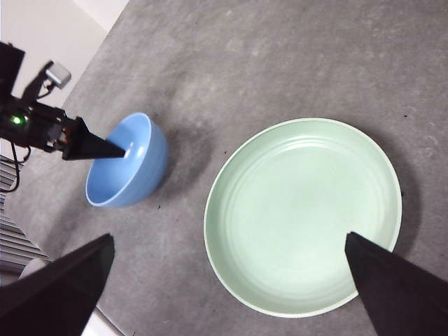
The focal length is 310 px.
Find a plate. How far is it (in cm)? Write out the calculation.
Position in the image: (304, 217)
Edge pixels: (236, 297), (365, 134)
Size in pixels = sqrt((365 - 236)^2 + (297 - 134)^2) = 208 px
True size ≈ 19.5 cm
Depth = focal length * true size / size in pixels = 310 * 19.5 / 208 = 29.1 cm
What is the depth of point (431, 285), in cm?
8.1
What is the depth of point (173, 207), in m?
0.426
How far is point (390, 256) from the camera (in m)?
0.098
